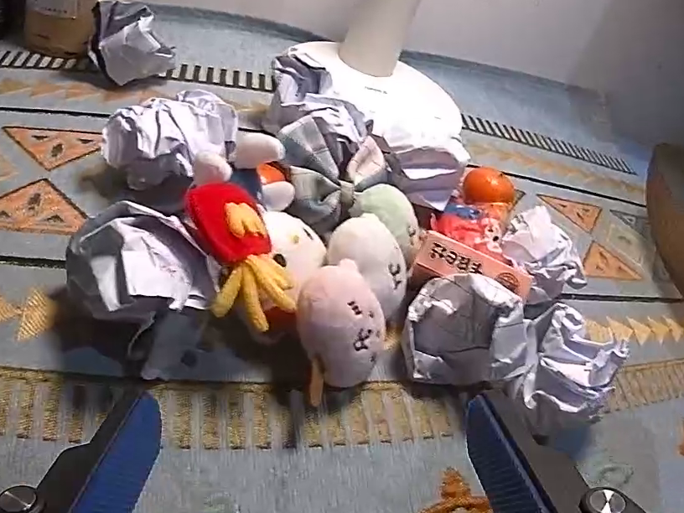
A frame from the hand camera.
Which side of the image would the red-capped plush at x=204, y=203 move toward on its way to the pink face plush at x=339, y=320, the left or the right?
right

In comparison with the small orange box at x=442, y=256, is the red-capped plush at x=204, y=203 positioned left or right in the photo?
left

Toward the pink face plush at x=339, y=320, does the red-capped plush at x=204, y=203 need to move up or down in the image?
down

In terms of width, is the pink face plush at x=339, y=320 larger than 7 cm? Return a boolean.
False

